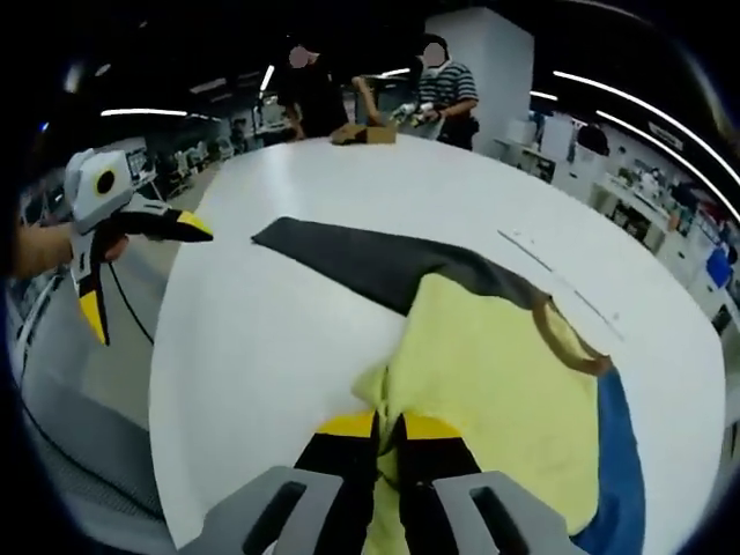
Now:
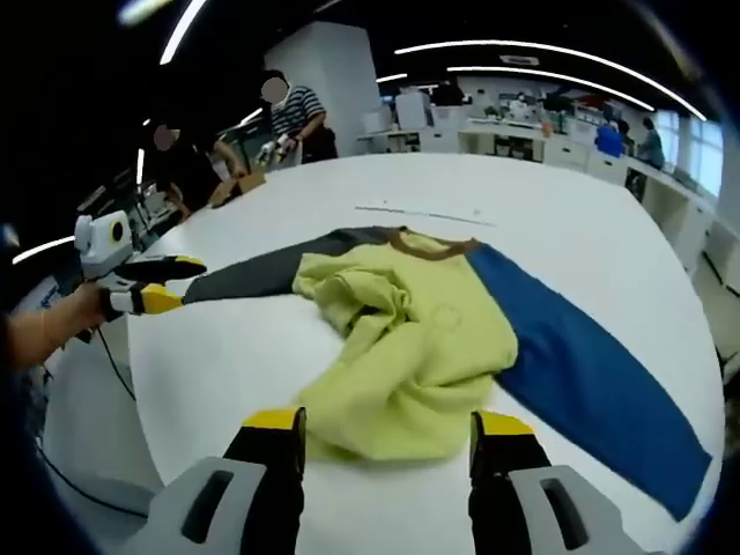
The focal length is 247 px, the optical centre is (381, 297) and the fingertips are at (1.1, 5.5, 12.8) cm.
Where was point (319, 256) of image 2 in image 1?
[453, 285]
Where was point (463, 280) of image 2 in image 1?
[584, 410]
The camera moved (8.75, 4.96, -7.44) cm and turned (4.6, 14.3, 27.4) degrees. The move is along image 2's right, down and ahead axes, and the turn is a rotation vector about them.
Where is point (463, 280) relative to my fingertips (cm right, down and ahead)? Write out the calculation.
Same point in image 1: (584, 410)
Lens distortion: too large to triangulate
Depth ≈ 26.5 cm
Right of the camera ≈ 9.1 cm
Down from the camera ≈ -1.9 cm
Offset = (right, down, depth) - fingertips = (9.1, -1.9, 26.5) - (1.1, 5.5, 12.8) = (8.0, -7.4, 13.7) cm
Between the fingers? no
